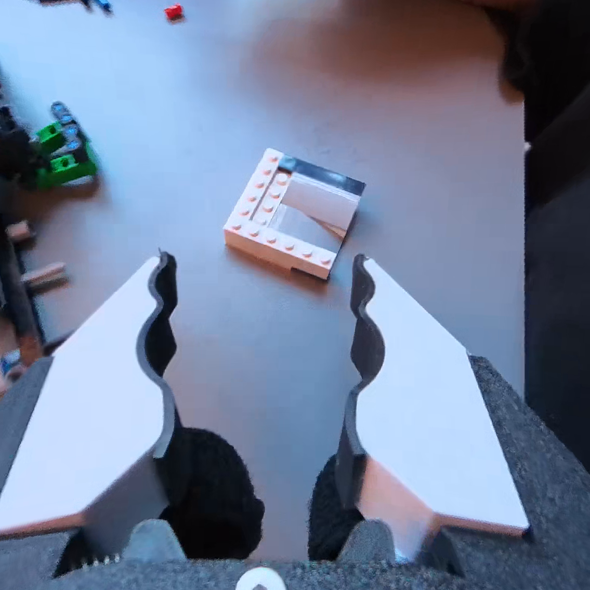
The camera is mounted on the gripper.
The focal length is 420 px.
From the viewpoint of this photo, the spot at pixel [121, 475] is 0.064 metres away.
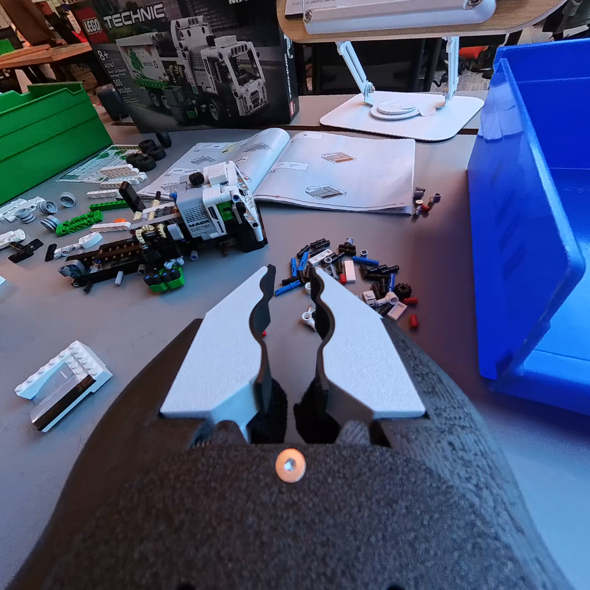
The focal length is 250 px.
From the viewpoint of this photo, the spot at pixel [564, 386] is 0.108 metres away.
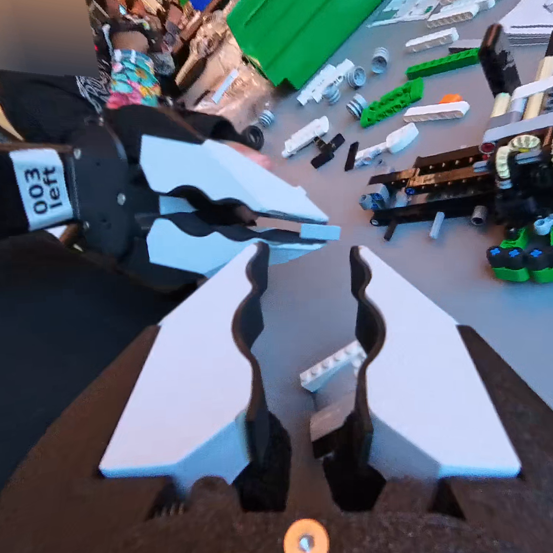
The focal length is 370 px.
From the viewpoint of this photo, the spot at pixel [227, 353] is 0.086 metres away.
